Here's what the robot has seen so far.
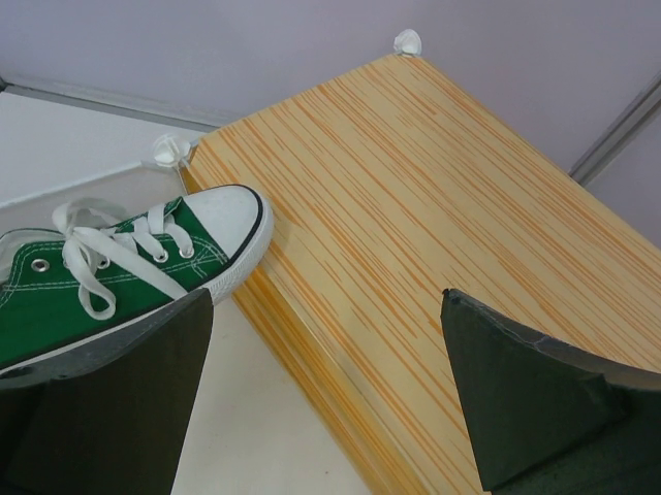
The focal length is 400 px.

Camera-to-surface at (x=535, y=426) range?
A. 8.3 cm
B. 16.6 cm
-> A
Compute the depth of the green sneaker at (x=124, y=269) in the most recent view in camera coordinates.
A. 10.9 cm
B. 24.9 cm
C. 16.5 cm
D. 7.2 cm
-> B
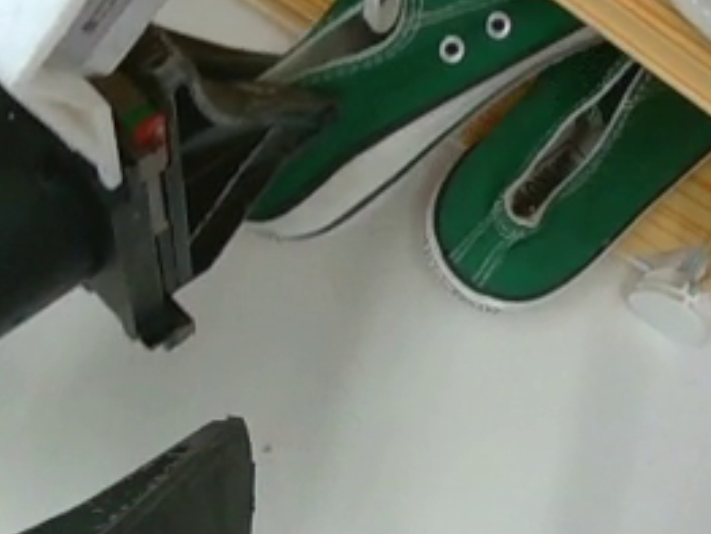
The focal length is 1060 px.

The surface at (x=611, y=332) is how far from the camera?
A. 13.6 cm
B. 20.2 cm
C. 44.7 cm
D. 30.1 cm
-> C
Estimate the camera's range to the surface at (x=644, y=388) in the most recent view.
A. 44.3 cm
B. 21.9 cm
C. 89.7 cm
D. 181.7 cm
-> A
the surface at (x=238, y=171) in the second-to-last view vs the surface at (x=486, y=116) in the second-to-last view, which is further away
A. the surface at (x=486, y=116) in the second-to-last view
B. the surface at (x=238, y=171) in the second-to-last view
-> A
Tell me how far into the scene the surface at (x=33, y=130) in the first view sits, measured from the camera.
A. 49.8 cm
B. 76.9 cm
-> B
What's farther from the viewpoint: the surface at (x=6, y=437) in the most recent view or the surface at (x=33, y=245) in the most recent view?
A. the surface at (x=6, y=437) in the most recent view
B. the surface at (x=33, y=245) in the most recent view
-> A
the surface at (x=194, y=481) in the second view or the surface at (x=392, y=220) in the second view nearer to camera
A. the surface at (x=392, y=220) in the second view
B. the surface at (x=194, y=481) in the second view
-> B
